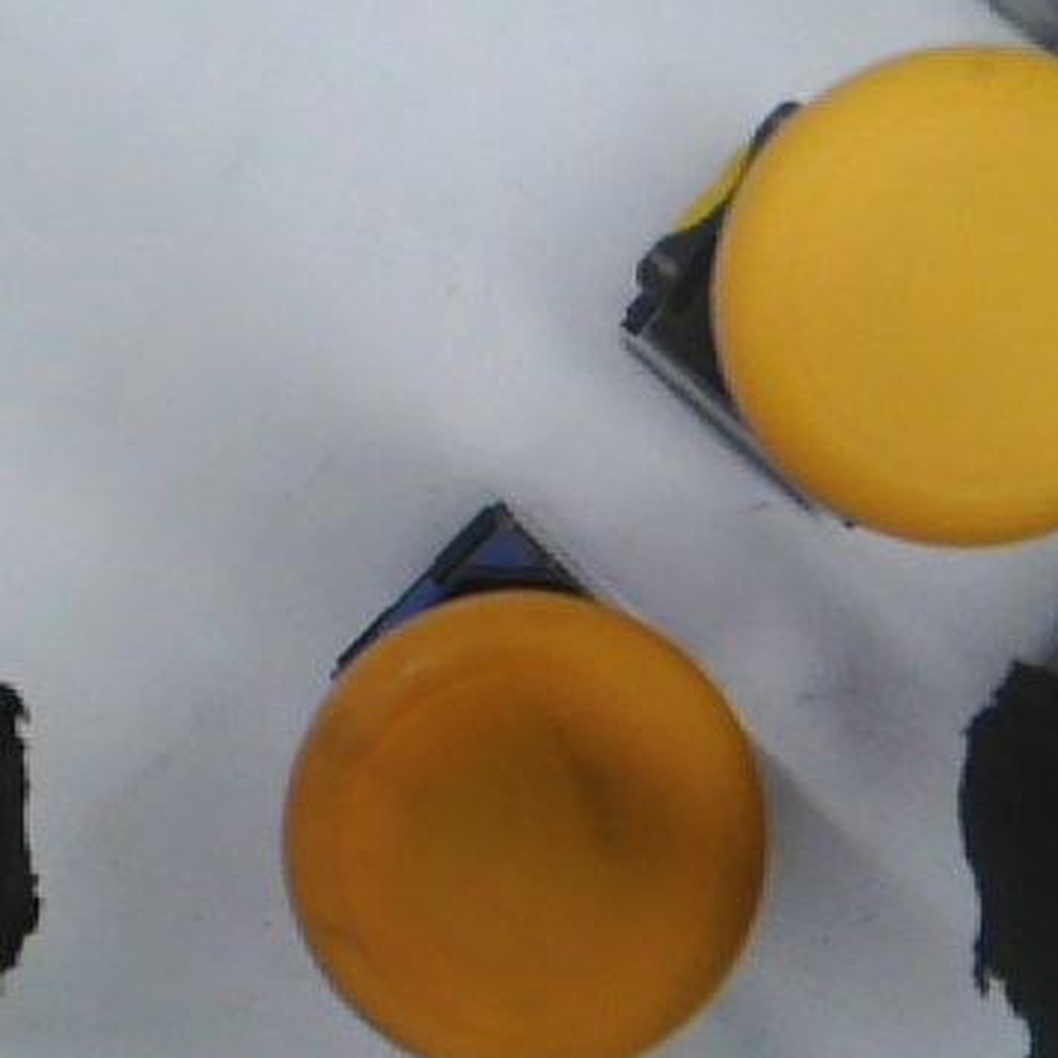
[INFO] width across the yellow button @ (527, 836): 0.038 m
